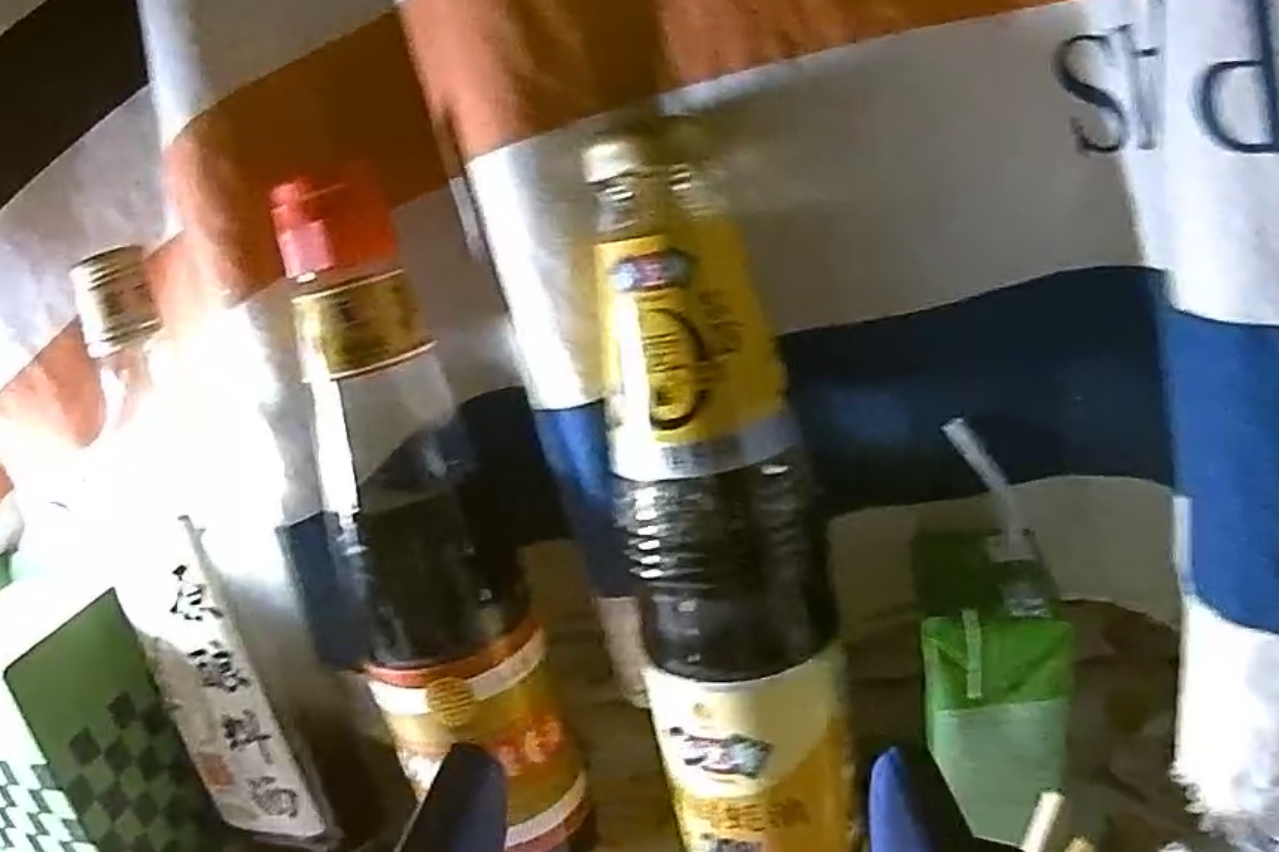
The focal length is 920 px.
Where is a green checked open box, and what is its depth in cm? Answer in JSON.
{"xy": [51, 763], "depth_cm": 28.0}
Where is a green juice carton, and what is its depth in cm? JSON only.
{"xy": [989, 674], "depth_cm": 24.0}
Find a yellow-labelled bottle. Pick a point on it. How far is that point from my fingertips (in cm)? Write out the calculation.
Where the fingertips would meet: at (696, 780), depth ≈ 12.9 cm
Yellow-labelled bottle: at (721, 569), depth ≈ 24.3 cm
Ahead = object depth − fingertip depth = 24.3 − 12.9 = 11.4 cm
Right of the fingertips ≈ 0.7 cm
Down from the fingertips ≈ -2.5 cm
Distance = √(ahead² + right² + down²) = √(11.4² + 0.7² + (-2.5)²) = 11.7 cm
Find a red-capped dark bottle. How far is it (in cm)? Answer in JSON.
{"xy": [423, 569], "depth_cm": 28.3}
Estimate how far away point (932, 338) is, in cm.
25.9
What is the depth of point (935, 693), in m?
0.246
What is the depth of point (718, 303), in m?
0.224
